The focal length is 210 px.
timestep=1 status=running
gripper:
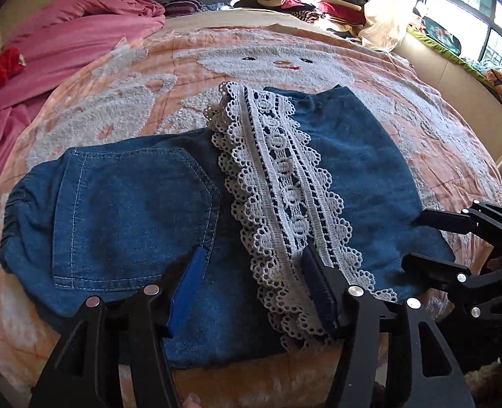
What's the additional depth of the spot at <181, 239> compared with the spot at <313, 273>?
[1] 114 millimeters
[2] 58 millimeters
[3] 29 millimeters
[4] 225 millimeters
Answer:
[3] 29 millimeters
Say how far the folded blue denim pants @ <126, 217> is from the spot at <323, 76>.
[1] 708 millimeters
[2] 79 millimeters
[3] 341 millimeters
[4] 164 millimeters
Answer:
[3] 341 millimeters
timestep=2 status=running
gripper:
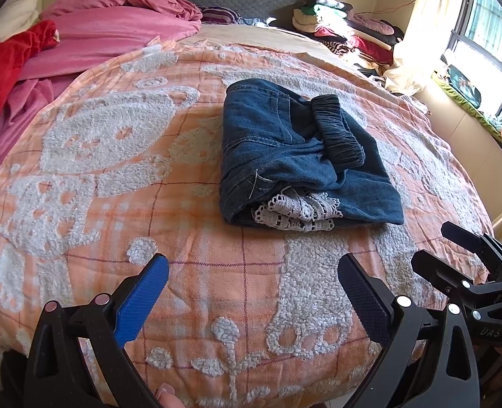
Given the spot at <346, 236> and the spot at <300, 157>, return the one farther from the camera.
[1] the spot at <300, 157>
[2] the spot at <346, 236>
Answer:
[2] the spot at <346, 236>
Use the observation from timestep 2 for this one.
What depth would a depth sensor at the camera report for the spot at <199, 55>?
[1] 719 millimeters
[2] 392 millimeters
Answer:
[2] 392 millimeters
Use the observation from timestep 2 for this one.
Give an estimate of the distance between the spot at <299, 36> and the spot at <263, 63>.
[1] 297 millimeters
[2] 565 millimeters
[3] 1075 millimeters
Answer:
[3] 1075 millimeters
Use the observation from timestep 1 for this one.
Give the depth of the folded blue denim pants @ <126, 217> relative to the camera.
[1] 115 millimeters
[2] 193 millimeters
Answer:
[1] 115 millimeters
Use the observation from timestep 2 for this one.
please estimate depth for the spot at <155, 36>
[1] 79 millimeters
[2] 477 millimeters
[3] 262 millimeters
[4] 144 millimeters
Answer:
[2] 477 millimeters
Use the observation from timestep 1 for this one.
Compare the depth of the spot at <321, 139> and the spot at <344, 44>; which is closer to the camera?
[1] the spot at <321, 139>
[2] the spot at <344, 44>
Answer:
[1] the spot at <321, 139>
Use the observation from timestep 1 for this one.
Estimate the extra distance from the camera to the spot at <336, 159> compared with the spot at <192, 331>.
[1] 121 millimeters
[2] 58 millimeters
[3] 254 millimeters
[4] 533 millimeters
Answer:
[2] 58 millimeters
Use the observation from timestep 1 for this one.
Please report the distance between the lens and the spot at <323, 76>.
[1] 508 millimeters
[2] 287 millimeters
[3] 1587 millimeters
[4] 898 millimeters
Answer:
[2] 287 millimeters
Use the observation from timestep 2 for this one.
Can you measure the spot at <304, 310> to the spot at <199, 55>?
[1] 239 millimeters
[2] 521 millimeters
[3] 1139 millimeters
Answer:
[2] 521 millimeters
